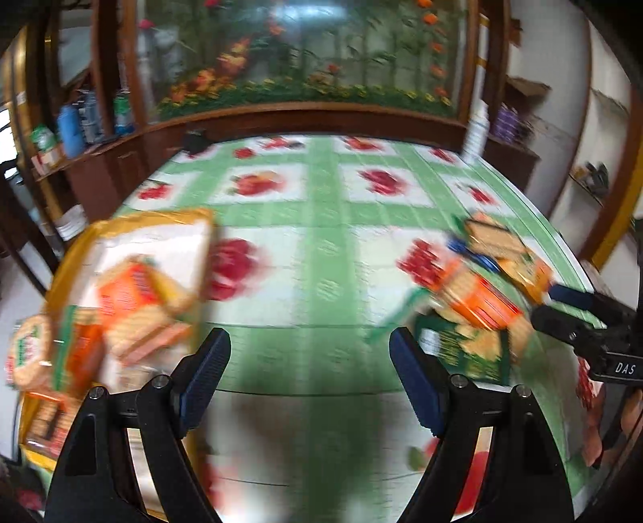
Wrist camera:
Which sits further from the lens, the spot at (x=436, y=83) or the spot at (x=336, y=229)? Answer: The spot at (x=436, y=83).
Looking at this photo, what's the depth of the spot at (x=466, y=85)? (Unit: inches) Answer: 34.6 inches.
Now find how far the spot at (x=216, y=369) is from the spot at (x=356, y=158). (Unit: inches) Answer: 17.8 inches.
